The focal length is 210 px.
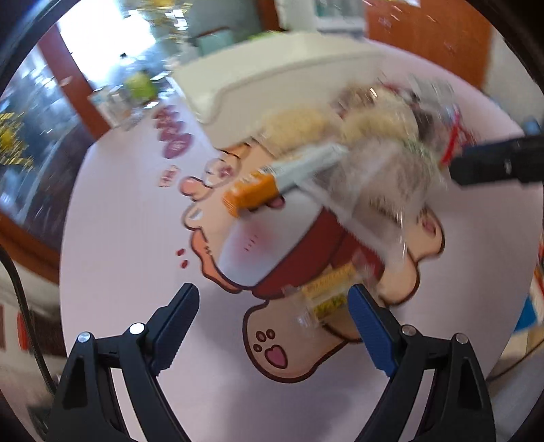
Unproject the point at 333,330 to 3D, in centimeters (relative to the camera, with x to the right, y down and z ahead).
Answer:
(4.6, 7.4, 13.6)

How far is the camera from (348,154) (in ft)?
0.52

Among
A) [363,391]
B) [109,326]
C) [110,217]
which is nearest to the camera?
[363,391]

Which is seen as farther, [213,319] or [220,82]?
[220,82]

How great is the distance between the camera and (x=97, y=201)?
0.916 feet

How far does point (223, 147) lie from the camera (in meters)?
0.24

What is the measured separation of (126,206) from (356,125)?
309 millimetres

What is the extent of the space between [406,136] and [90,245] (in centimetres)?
42.5

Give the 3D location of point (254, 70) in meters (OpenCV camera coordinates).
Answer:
(-0.034, -0.351, 0.360)

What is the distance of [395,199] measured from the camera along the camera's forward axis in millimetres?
124

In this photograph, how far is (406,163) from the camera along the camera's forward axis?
0.449 ft

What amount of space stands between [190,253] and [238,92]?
0.17m

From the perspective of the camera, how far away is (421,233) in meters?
0.15

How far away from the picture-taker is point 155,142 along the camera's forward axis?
31.2cm

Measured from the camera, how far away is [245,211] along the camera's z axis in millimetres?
199

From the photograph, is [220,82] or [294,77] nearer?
[294,77]

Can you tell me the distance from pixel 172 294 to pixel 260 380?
10.9 cm
